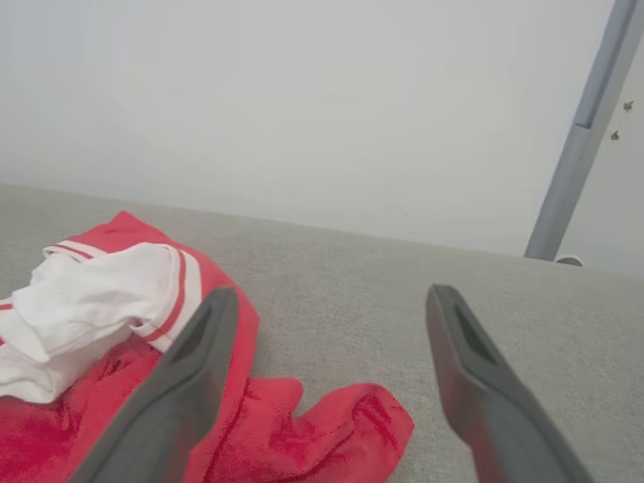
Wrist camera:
how far is the garment at pixel (4, 436) from the point at (433, 415) in real life
about 20.6 centimeters
distance from the grey bar at pixel (600, 80) to the point at (424, 55)?
about 21.6 centimeters
Let me check the distance from the point at (109, 101) to the point at (163, 408).
about 54.8 centimeters
Which is nearest the camera out of the garment at pixel (4, 436) and the grey bar at pixel (600, 80)?
the garment
distance camera the point at (433, 415)
about 26.3 centimeters
